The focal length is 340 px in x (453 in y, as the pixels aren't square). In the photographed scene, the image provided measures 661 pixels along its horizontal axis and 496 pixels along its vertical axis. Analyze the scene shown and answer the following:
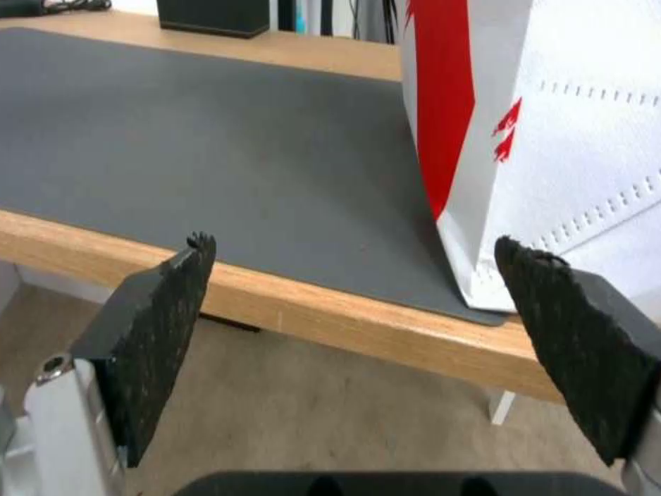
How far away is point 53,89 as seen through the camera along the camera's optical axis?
426 millimetres

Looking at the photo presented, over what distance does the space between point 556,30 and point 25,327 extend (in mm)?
1616

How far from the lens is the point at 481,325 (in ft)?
0.732

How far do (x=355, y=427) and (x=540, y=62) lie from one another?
3.206ft

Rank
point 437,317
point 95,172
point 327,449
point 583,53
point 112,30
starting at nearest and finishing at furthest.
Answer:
point 583,53, point 437,317, point 95,172, point 112,30, point 327,449

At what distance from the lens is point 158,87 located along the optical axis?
0.456 meters

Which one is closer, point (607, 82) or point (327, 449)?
point (607, 82)

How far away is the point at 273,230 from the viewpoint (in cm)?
26.8

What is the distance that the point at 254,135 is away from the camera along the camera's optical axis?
14.90 inches

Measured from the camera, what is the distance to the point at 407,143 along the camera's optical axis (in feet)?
1.281

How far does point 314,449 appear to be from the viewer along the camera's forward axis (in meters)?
0.974

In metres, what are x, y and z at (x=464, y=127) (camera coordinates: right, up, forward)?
(0.078, 0.053, 0.199)

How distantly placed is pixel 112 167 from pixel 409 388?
1012 mm

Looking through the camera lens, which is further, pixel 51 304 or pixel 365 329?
pixel 51 304

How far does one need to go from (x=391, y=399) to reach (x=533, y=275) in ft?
3.451

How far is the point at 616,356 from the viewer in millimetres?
80

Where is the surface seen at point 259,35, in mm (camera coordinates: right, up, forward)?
(-151, 339, 722)

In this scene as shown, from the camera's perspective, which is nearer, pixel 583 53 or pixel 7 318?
pixel 583 53

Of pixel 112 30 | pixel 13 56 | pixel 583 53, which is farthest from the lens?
pixel 112 30

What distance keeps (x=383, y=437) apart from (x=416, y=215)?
2.769ft

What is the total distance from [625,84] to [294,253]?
0.201 metres

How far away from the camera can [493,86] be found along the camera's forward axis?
17.9 centimetres

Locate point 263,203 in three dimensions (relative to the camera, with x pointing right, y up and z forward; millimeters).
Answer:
(-57, 29, 292)
